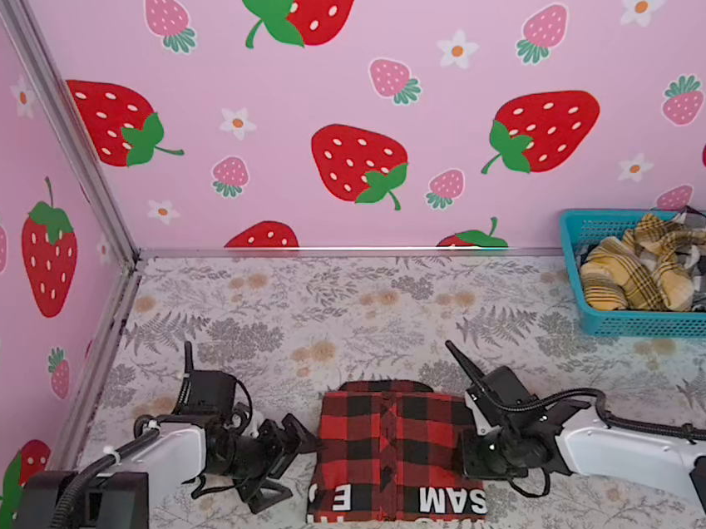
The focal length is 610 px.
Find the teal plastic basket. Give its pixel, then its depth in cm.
(636, 274), 105.8 cm
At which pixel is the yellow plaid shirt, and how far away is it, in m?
(644, 269), 1.059 m
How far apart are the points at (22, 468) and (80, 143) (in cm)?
53.9
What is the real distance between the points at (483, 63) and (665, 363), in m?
0.603
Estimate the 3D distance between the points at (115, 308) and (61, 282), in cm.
17.9
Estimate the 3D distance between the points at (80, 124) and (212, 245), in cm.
33.6
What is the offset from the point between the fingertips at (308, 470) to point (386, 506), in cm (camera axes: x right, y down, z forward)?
11.7, 3.9, -4.9
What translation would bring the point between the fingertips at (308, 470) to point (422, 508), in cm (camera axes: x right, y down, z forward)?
16.7, 4.1, -4.8
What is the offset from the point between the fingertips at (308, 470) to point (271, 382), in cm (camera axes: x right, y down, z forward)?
-8.2, -11.4, 14.7
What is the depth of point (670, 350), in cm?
108.4
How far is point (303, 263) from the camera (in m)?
1.220
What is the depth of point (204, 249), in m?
1.279
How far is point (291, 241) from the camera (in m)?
1.249
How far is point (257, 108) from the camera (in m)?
1.032
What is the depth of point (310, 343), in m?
1.095
